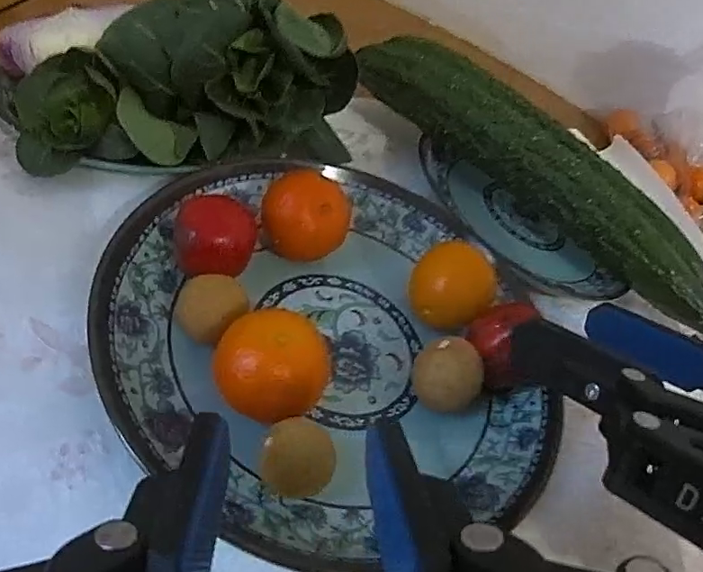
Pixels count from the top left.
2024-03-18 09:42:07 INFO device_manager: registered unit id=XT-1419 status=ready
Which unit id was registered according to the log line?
The registered unit id was XT-1419.
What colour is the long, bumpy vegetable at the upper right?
Dark green
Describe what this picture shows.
Gripper fingers reach toward a large patterned plate of orange, red and brown round fruits, with leafy greens and a long green vegetable behind it on a pale tablecloth.
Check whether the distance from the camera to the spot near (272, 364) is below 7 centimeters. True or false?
false
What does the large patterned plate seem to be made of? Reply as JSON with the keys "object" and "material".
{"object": "large patterned plate", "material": "ceramic"}
